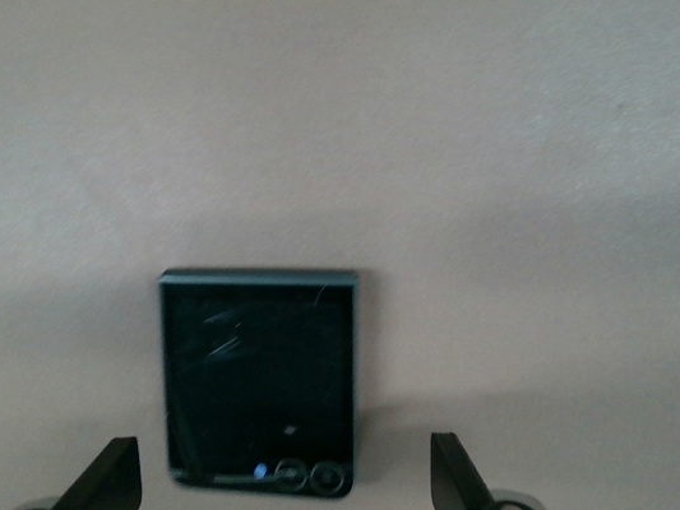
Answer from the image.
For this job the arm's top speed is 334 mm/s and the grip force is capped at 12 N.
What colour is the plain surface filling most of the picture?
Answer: The surface is a pale greyish beige.
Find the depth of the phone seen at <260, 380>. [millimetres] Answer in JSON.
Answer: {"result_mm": 173}
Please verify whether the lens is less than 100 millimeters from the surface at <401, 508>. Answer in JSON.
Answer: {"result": false}
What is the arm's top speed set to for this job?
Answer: 334 mm/s
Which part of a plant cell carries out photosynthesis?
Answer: The chloroplast
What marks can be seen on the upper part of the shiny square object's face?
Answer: There are a few thin, light streaks that look like scratches or reflections.
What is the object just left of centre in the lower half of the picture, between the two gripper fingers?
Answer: It looks like a folded flip phone.
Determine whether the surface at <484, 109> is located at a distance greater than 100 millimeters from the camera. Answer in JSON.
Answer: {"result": true}
